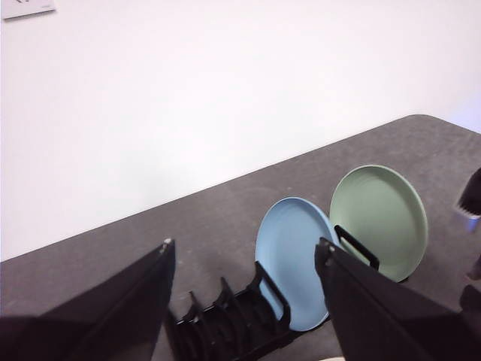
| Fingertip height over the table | 41.2 cm |
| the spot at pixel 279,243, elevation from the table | 8.8 cm |
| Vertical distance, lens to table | 50.6 cm |
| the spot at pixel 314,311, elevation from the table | 6.0 cm |
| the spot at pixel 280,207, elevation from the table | 15.1 cm |
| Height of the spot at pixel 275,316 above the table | 2.5 cm |
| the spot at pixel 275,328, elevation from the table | 2.3 cm |
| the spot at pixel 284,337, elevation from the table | 1.8 cm |
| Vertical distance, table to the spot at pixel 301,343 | 0.0 cm |
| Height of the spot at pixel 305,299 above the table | 5.3 cm |
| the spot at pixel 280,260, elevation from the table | 6.7 cm |
